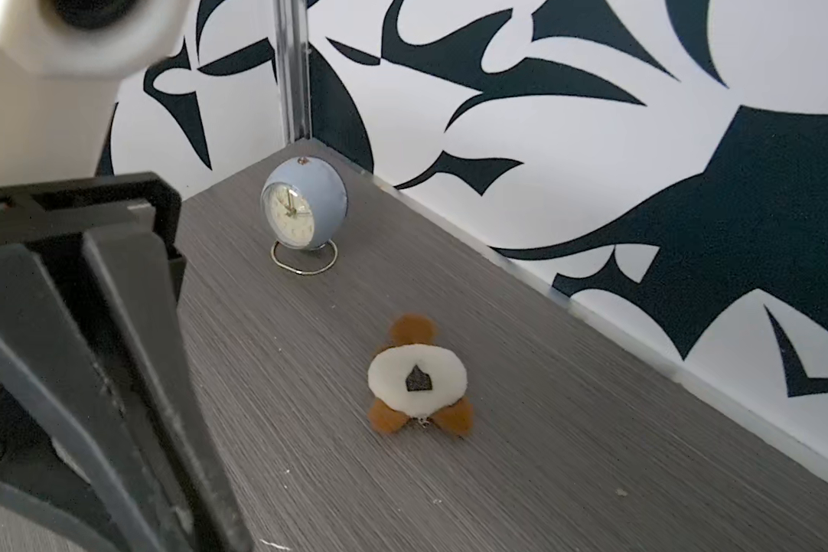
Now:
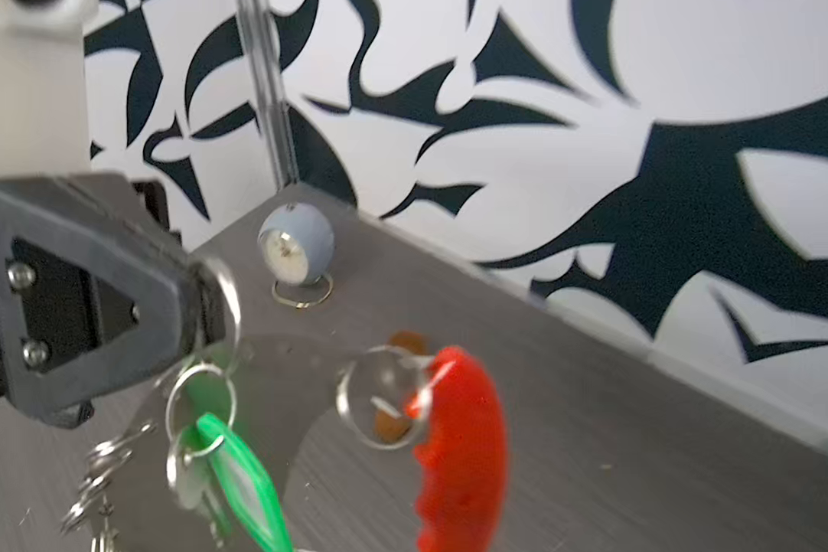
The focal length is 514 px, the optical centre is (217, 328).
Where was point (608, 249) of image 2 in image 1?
[652, 251]
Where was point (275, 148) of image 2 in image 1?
[291, 95]
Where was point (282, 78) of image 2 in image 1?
[308, 15]
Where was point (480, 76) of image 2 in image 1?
[539, 33]
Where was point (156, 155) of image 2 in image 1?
[158, 84]
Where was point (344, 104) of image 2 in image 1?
[374, 53]
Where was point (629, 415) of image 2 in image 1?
[652, 438]
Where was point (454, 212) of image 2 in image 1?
[482, 190]
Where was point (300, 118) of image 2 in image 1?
[322, 64]
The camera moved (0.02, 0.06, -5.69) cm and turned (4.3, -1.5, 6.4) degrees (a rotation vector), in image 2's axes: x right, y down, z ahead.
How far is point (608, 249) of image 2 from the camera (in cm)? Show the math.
Match in image 1: (652, 251)
Lens distortion: small
Corrected for the turn = (652, 251) rotated by (-4.3, 1.5, -6.4) degrees = (661, 240)
Disparity in x = 661 − 608 = 53 px
Pixels from centre = 661 − 217 = 444 px
Depth = (focal length × move right − pixels from centre × move ahead) / disparity = (514 × 0.02 − 444 × (-5.69)) / 53 = (10.28 − (-2526.36)) / 53 = 2536.64 / 53 = 47.9 cm
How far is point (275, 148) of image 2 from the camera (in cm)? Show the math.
Match in image 1: (291, 95)
Lens distortion: small, but non-square pixels can throw off triangulation
Estimated depth ≈ 81.7 cm
